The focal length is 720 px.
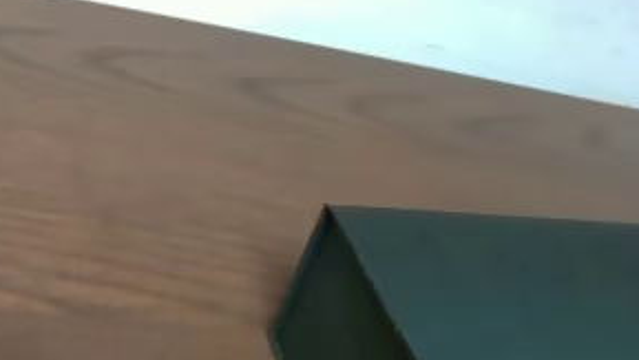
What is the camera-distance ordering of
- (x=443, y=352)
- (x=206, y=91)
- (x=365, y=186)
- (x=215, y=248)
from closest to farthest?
(x=443, y=352)
(x=215, y=248)
(x=365, y=186)
(x=206, y=91)

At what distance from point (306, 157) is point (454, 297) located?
0.761ft

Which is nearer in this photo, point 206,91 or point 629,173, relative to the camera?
point 206,91

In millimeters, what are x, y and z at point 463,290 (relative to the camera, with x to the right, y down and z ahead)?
(52, 42, 278)

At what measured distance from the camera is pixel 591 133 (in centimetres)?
70.4

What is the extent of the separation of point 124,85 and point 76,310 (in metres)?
0.217

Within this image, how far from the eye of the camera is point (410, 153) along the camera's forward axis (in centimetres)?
54.8

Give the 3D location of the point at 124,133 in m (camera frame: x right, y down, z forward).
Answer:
(-0.121, -0.029, 0.436)

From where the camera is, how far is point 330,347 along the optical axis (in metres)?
0.291

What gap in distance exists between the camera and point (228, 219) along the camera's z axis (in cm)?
40.4

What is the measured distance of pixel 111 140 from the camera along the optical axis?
0.427 meters

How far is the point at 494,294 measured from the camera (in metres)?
0.283

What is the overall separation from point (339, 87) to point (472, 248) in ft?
1.044

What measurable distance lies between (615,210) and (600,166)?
7.2 centimetres

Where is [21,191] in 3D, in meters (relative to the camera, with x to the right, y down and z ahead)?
(-0.157, 0.005, 0.359)

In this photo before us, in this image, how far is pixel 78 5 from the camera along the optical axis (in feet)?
1.852

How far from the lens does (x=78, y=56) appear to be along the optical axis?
0.497m

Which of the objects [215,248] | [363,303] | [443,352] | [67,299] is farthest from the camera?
[215,248]

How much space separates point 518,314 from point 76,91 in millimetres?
313

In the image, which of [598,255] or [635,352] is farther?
[598,255]

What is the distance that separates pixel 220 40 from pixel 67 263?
1.025 ft

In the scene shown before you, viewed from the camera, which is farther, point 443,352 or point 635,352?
point 635,352

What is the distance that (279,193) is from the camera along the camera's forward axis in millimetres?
444
